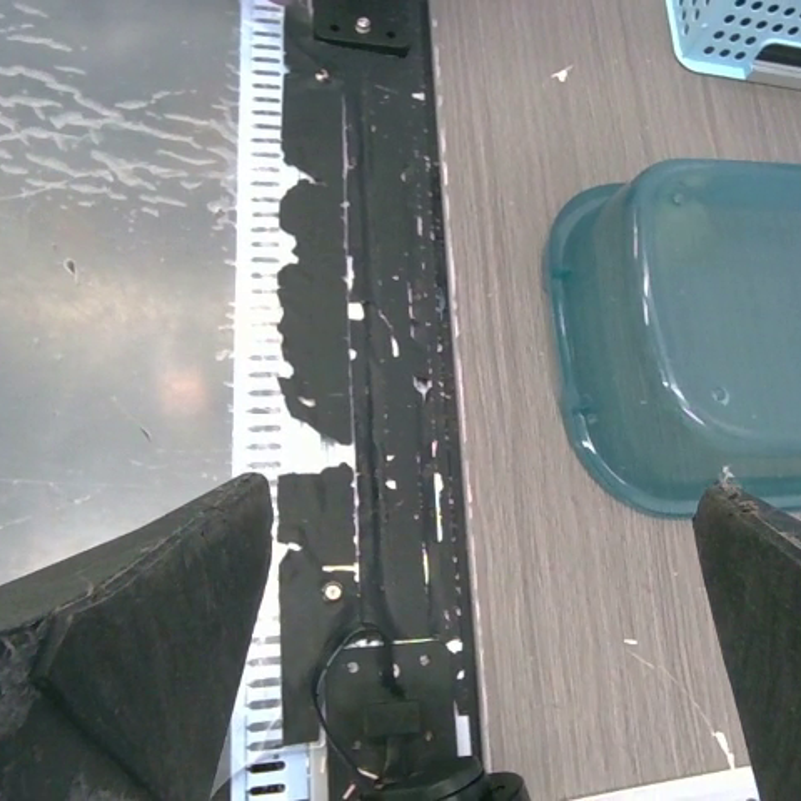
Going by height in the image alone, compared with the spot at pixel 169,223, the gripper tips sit lower.
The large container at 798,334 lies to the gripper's right.
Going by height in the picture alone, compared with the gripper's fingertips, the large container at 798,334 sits higher.
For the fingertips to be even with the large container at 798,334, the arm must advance 23.8cm.
